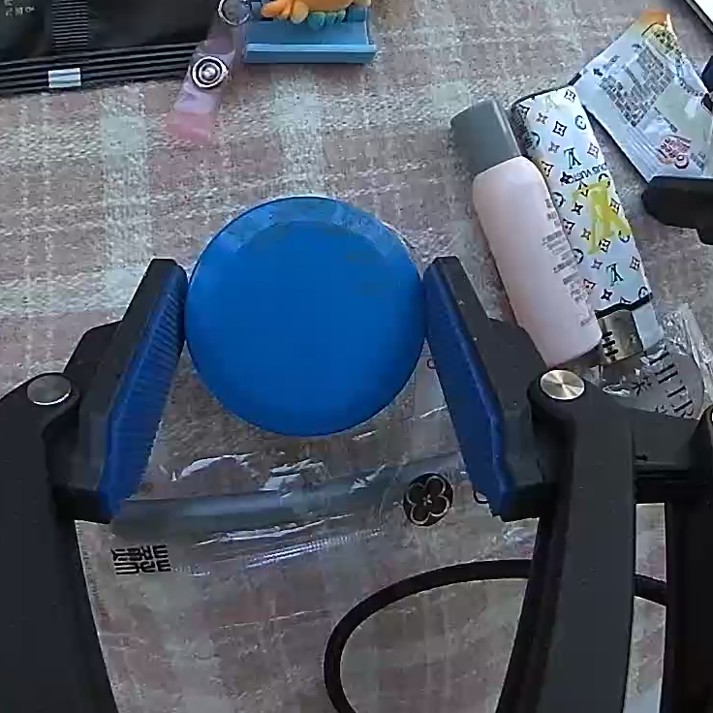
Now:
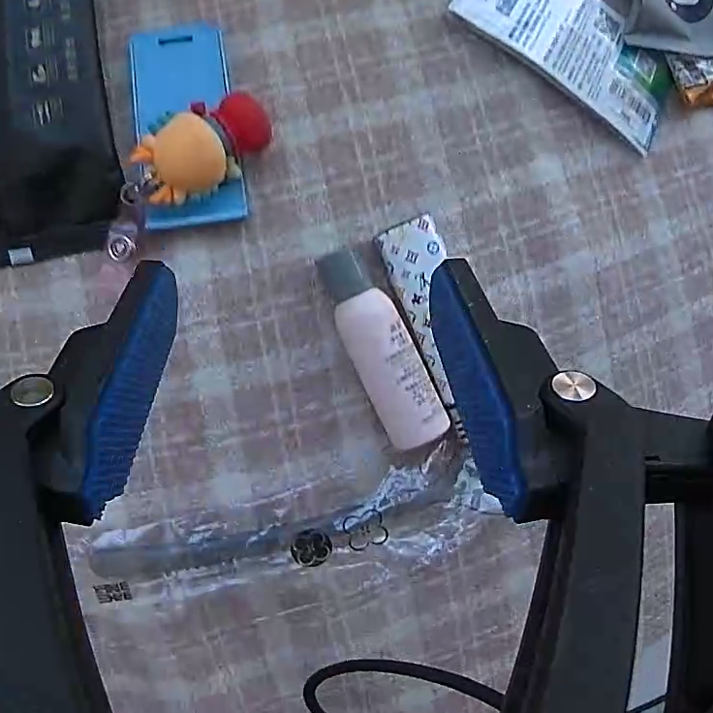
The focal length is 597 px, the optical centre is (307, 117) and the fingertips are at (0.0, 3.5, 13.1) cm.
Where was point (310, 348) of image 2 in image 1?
[435, 233]
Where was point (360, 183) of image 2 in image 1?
[496, 45]
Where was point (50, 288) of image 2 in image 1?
[99, 123]
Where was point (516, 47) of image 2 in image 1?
out of view
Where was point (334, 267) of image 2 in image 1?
[476, 127]
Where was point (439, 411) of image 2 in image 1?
[593, 315]
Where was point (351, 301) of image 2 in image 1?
[494, 170]
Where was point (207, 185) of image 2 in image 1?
[336, 5]
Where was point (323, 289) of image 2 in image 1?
[456, 158]
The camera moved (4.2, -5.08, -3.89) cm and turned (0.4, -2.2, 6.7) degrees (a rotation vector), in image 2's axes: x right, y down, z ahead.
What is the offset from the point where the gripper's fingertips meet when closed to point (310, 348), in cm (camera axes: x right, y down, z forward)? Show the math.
Match in image 1: (435, 233)
Lens distortion: small
Corrected for the turn = (435, 233) rotated by (-0.4, 2.2, -6.7) degrees = (472, 221)
Shift in x = 472 - 310 = 162 px
Pixels from centre = 472 - 307 = 165 px
Depth = (focal length × move right - pixels from centre × move ahead) / shift = (597 × 4.2 - 165 × (-3.89)) / 162 = (2507.4 - (-641.85)) / 162 = 3149.25 / 162 = 19.4 cm
Right of the camera ≈ 0.1 cm
Down from the camera ≈ 7.9 cm
From the fingertips = (right, down, depth) - fingertips = (0.1, 7.9, 19.4) - (0.0, 3.5, 13.1) = (0.1, 4.4, 6.3) cm
Between the fingers? no
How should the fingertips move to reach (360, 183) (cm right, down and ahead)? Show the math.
Match in image 1: (496, 45)
Lens distortion: small
Corrected for the turn = (496, 45) rotated by (-0.4, 2.2, -6.7) degrees = (512, 25)
Shift in y = 25 - 183 = -158 px
Pixels from centre = 25 - 117 = -92 px
Depth = (focal length × move down - pixels from centre × move ahead) / shift = (597 × (-5.08) - (-92) × (-3.89)) / (-158) = (-3032.76 - 357.88) / (-158) = -3390.64 / (-158) = 21.5 cm
Right of the camera = (x - centre x) × depth / focal length = (360 - 307) × 21.5 / 597 = 1.9 cm
Down from the camera = (y - centre y) × depth / focal length = (183 - 117) × 21.5 / 597 = 2.4 cm
From the fingertips = (right, down, depth) - fingertips = (1.9, 2.4, 21.5) - (0.0, 3.5, 13.1) = (1.9, -1.1, 8.4) cm
Between the fingers? no
